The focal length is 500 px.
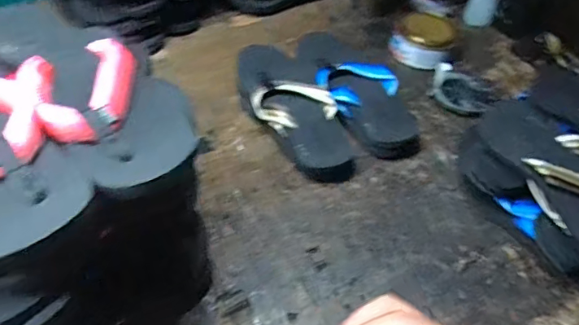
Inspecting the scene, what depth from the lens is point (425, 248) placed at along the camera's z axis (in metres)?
0.593

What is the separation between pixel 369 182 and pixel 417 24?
306mm

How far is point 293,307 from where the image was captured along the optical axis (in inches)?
21.16

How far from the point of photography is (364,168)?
66.9 centimetres

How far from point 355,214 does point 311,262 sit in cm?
9.3

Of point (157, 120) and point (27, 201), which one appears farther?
point (157, 120)

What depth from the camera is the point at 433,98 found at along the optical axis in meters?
0.767

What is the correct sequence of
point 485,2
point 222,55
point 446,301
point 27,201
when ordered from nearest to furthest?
point 27,201 < point 446,301 < point 222,55 < point 485,2

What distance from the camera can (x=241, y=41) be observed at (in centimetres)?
82.1

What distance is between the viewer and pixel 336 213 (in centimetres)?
62.7

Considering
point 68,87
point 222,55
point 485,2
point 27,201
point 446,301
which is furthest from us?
point 485,2

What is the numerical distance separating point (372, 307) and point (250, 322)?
0.244m

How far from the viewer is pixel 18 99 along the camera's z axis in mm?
369

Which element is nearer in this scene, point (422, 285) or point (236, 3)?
point (422, 285)

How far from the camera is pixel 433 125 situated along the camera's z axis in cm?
73.8

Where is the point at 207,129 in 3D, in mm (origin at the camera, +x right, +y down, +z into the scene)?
(-115, -46, 703)

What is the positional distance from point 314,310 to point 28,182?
31.9cm

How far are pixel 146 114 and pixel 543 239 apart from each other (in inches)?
17.94

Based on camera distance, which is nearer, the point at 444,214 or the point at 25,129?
the point at 25,129

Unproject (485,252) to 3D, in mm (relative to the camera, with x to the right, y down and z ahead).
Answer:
(236, 108, 599)

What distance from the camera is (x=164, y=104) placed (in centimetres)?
41.5

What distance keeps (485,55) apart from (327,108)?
0.331 m

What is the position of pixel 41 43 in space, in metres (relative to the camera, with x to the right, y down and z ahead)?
(-0.213, -0.102, 0.428)
